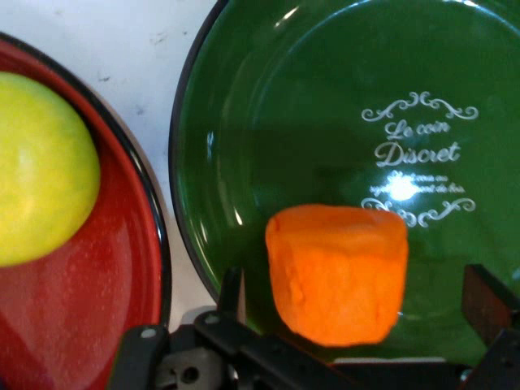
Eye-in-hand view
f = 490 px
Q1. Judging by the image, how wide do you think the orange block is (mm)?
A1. 56 millimeters

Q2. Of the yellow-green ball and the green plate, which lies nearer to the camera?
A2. The yellow-green ball

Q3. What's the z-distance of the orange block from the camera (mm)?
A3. 191 millimeters

